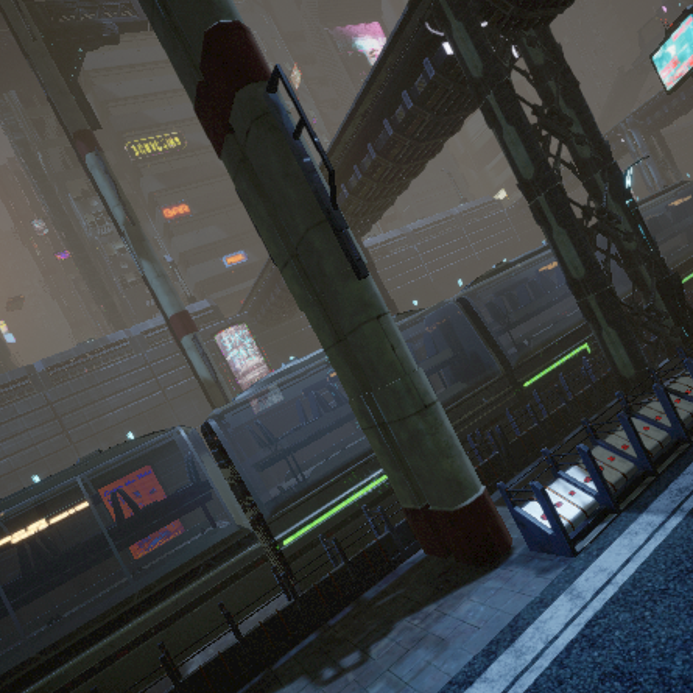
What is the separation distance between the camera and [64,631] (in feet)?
29.6

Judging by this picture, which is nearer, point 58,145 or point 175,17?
point 175,17

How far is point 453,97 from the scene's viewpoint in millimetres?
15571

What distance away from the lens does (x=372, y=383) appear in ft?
29.5

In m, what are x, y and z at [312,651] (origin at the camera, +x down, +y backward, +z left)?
(5.51, -8.62, 0.60)

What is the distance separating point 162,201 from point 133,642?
44.4 m

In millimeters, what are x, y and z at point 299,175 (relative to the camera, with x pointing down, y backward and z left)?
(-2829, -8657, 741)

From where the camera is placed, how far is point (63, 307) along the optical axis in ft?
262

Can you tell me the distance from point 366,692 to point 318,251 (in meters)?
6.80

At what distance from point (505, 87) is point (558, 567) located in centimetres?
1166

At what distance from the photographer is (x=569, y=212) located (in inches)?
509

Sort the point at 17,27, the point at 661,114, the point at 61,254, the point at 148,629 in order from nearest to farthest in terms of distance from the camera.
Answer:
the point at 148,629 < the point at 17,27 < the point at 661,114 < the point at 61,254

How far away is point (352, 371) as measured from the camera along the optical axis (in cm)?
956

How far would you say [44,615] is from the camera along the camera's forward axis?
36.5 ft

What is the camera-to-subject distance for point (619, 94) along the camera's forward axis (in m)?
62.0

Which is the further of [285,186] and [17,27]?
[17,27]

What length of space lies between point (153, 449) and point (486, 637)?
30.1 metres

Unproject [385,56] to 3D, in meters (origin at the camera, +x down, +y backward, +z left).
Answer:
(-8.60, -15.60, -1.24)

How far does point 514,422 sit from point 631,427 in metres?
5.10

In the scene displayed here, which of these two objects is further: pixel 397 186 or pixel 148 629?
pixel 397 186

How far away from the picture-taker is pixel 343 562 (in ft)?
32.8

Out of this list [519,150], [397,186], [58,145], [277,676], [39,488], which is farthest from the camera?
[58,145]

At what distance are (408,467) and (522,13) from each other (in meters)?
11.6
